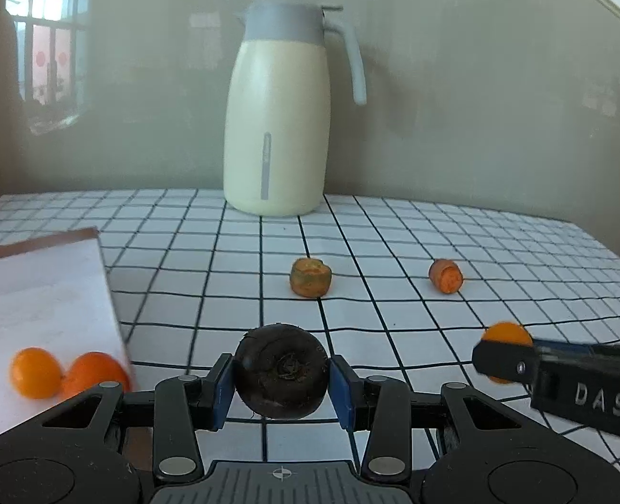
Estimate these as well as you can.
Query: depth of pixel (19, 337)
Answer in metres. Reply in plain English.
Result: Approximately 0.190 m.
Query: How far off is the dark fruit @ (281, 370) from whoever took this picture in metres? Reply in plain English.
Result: The camera is 0.130 m from the dark fruit @ (281, 370).
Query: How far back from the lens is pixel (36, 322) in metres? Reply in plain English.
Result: That's 0.209 m.
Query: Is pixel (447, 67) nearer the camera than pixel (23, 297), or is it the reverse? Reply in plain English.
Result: Pixel (23, 297) sits closer.
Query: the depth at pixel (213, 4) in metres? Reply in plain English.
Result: I'd estimate 0.421 m.
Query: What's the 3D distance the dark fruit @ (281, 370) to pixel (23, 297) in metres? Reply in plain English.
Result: Just about 0.249 m.
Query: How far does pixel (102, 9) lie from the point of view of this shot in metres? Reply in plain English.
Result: About 0.389 m.
